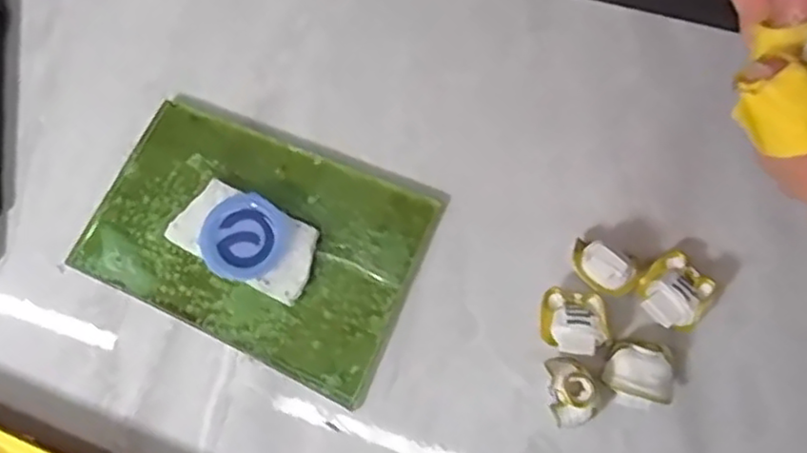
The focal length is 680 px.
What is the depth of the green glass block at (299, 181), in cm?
21.7
